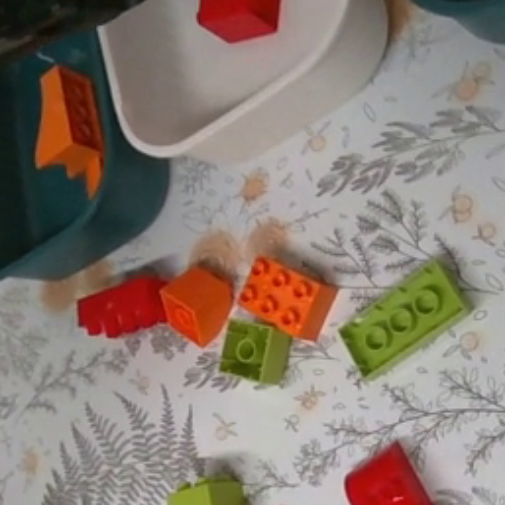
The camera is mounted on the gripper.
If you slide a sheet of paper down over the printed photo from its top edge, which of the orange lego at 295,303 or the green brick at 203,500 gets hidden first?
the orange lego
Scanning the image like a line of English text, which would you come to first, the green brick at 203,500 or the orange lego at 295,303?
the green brick
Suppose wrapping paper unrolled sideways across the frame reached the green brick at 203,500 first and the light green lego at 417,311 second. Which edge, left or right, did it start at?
left
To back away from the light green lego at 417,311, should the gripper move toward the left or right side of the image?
left
